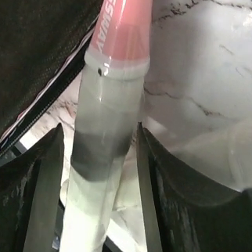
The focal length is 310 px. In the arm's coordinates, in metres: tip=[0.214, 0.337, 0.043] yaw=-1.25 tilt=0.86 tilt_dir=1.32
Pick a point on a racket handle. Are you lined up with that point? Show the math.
Racket handle: at (114, 77)
Spot straight below the gripper: (99, 134)
Gap right in the picture: about 0.022 m
Gap up in the picture: about 0.040 m
Picture right, in the arm's axes = (cos(yaw), sin(yaw)) = (cos(-1.25), sin(-1.25)) = (0.315, -0.949)
Picture up, in the arm's axes = (-sin(yaw), cos(yaw)) = (0.949, 0.315)
Move = gap right * picture right + gap up * picture up = 0.022 * (0.315, -0.949) + 0.040 * (0.949, 0.315) = (0.045, -0.008) m
New position = tip + move = (0.214, 0.337) + (0.045, -0.008) = (0.259, 0.329) m
Length of the move = sqrt(0.045^2 + (-0.008)^2) = 0.046 m
Lined up (within 0.02 m)? 0.046 >= 0.02, so no
